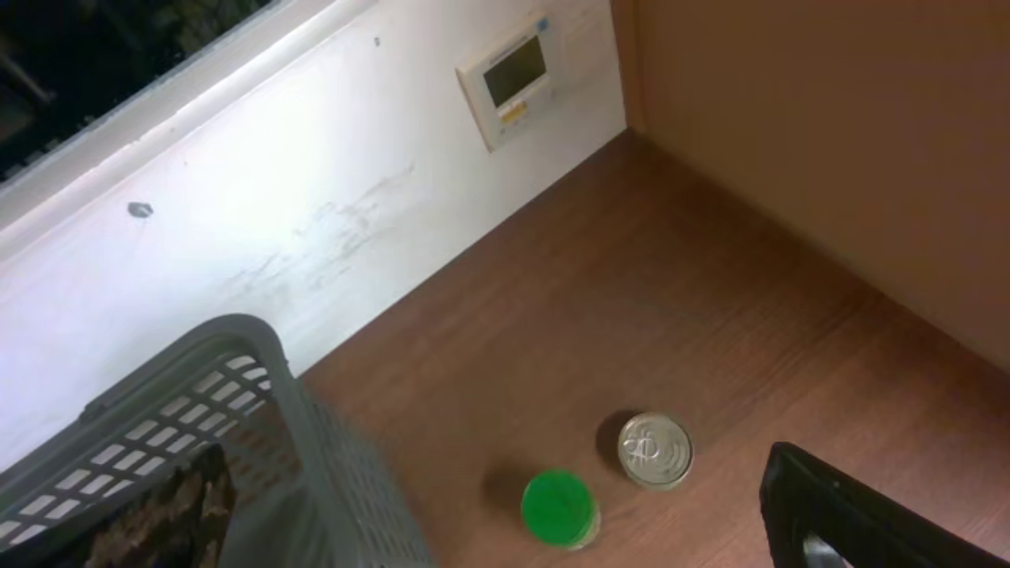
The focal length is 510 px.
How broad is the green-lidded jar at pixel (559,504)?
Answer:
Somewhere near 7.6 centimetres.
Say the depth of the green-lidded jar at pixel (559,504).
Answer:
Its depth is about 47.9 centimetres.
